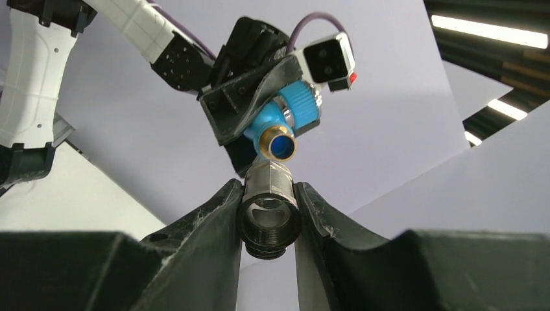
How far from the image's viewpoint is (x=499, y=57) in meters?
2.212

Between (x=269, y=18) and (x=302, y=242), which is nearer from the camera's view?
(x=302, y=242)

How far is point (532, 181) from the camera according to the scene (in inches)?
28.18

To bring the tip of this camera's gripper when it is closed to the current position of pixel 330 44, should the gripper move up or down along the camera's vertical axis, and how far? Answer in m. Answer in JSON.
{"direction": "up", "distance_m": 0.127}

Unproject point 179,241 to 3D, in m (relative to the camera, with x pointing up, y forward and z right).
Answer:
(-0.022, 0.071, -0.024)

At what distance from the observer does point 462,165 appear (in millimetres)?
871

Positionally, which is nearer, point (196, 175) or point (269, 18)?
point (269, 18)

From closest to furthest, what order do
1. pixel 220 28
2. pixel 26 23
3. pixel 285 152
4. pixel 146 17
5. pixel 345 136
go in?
pixel 285 152 → pixel 146 17 → pixel 26 23 → pixel 220 28 → pixel 345 136

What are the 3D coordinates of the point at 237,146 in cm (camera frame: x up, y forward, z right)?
(0.7, 24.0, -3.1)

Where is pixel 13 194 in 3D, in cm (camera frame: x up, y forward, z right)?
(-7.5, 51.8, -48.6)

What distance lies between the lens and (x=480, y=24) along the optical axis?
212.4cm

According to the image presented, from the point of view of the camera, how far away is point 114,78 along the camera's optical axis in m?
0.668

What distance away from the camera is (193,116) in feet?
2.430

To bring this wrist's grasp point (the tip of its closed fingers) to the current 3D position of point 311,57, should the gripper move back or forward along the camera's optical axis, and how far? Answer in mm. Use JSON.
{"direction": "forward", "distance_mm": 139}

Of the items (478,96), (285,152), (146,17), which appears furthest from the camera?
(478,96)

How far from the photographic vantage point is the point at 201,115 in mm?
743

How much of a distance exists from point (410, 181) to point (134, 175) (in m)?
0.876

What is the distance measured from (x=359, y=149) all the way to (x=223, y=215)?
81.1cm

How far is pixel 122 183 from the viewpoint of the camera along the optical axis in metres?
0.810

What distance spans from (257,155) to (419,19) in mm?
683

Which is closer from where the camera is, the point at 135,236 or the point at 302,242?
the point at 302,242

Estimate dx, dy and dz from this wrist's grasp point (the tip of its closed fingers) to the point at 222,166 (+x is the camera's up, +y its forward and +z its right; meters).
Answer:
(-0.019, 0.678, -0.146)

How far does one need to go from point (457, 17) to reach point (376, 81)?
2250 millimetres

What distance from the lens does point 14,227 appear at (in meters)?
0.491

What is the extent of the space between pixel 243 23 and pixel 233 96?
141 mm

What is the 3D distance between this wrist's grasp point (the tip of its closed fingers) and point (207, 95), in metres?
0.139

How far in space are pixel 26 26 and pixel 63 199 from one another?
0.366 m
